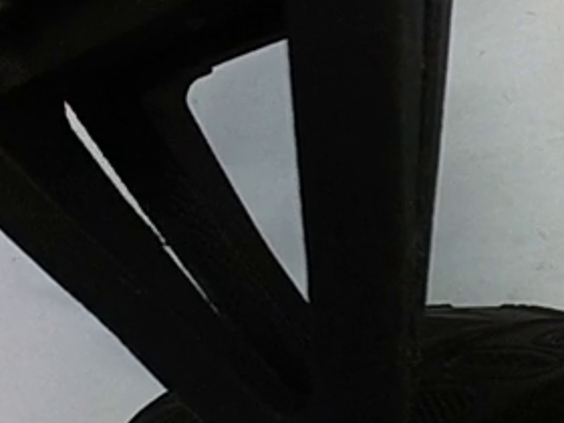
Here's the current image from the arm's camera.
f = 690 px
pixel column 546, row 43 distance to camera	8.1 in.
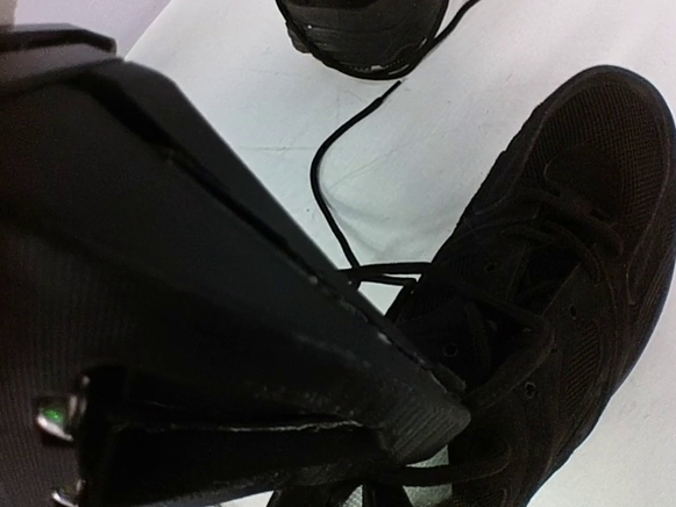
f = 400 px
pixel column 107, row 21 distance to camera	16.2 in.
